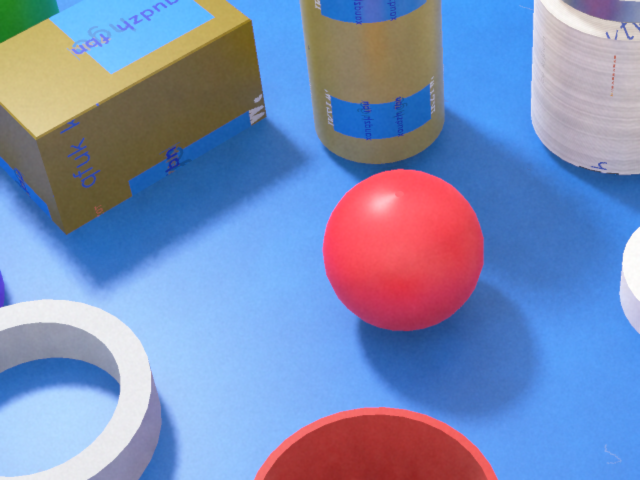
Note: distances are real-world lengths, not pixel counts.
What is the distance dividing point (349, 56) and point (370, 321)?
4.71 inches

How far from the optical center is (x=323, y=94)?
2.138ft

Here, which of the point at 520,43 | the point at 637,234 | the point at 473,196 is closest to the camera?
the point at 637,234

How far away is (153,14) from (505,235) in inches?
7.60

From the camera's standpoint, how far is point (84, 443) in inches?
22.95

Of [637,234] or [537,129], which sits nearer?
[637,234]

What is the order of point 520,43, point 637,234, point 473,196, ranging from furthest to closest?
point 520,43 → point 473,196 → point 637,234

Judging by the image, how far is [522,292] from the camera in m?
0.617

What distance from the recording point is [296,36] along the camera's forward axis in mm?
746

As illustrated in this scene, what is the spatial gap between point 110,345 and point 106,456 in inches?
2.14

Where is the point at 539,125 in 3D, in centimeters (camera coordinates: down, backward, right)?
(-5.3, -66.6, 10.2)

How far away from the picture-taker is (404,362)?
1.957 ft

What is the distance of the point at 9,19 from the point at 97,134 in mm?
104

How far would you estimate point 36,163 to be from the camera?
2.093ft

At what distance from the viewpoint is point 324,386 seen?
59.2 centimetres

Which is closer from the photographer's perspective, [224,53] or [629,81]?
[629,81]

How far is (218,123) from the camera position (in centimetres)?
68.6

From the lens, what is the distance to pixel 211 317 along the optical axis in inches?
24.50

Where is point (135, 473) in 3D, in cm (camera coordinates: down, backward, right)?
(9.2, -56.5, -7.3)

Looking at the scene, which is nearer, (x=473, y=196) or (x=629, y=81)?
(x=629, y=81)

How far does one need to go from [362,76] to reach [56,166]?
141 mm

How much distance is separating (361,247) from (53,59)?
18.4cm

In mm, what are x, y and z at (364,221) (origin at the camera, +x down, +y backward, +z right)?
(-7, -568, 18)
